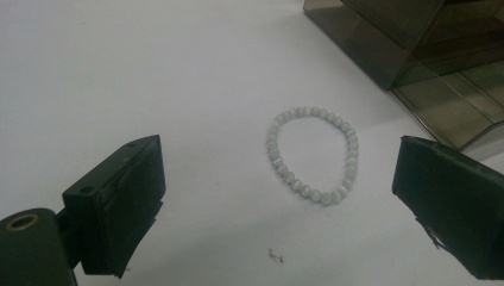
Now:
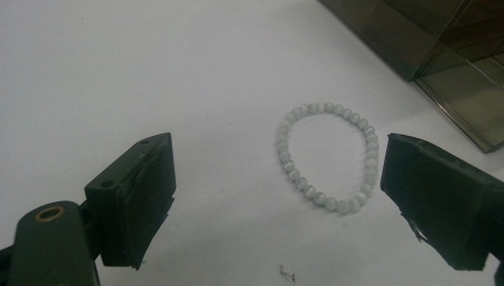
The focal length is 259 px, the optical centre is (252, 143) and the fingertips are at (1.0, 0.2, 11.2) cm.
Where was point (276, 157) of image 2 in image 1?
[267, 154]
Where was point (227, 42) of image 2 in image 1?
[222, 50]
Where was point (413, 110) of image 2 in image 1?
[389, 116]
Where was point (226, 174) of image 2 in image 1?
[220, 169]
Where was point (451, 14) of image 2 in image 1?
[420, 33]
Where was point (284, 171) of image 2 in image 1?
[274, 166]
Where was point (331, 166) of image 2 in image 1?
[316, 163]
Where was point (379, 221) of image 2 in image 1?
[358, 211]
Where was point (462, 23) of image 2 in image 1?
[432, 40]
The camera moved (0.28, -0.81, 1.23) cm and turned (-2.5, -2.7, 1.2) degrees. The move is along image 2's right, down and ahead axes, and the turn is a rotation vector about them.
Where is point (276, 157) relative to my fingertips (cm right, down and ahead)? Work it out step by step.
Match in image 1: (267, 154)
Lens distortion: small
Without the rotation = (267, 154) rotated by (2.5, 2.7, -1.2) degrees = (279, 142)
Disparity in y = 142 - 157 = -15 px
Pixels from centre = 142 - 143 = -1 px
Depth = (focal length · move down - pixels from centre · move ahead) / disparity = (259 · (-0.81) - (-1) · 1.23) / (-15) = (-209.79 - (-1.23)) / (-15) = -208.56 / (-15) = 13.9 cm
Right of the camera = (x - centre x) · depth / focal length = (276 - 252) · 13.9 / 259 = 1.3 cm
Down from the camera = (y - centre y) · depth / focal length = (157 - 143) · 13.9 / 259 = 0.8 cm
From the fingertips = (right, down, depth) - fingertips = (1.3, 0.8, 13.9) - (1.0, 0.2, 11.2) = (0.3, 0.6, 2.7) cm
Between the fingers? no
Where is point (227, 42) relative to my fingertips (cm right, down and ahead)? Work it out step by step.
Match in image 1: (222, 50)
Lens distortion: small
Without the rotation = (222, 50) rotated by (2.5, 2.7, -1.2) degrees = (232, 38)
Disparity in x = 232 - 227 = 5 px, too small to triangulate
Depth ≈ 20.2 cm
Right of the camera = (x - centre x) · depth / focal length = (227 - 252) · 20.2 / 259 = -1.9 cm
Down from the camera = (y - centre y) · depth / focal length = (42 - 143) · 20.2 / 259 = -7.9 cm
From the fingertips = (right, down, depth) - fingertips = (-1.9, -7.9, 20.2) - (1.0, 0.2, 11.2) = (-2.9, -8.1, 9.0) cm
Between the fingers? no
